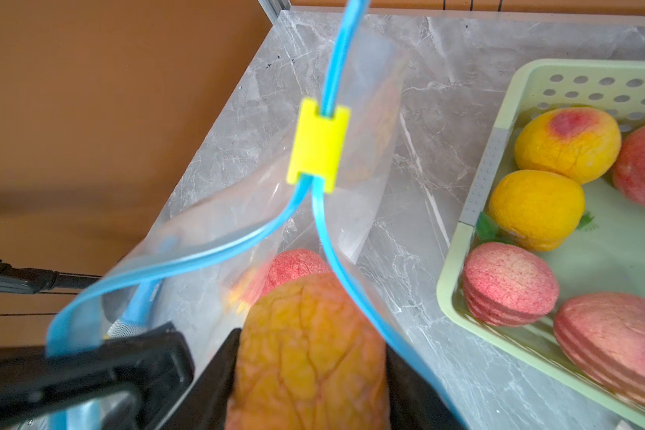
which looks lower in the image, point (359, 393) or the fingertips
Point (359, 393).
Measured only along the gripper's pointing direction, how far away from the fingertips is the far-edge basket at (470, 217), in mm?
104 mm.
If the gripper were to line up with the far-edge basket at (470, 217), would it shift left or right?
Right.
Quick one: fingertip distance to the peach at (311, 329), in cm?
2.3 cm.
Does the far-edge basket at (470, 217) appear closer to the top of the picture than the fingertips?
Yes.
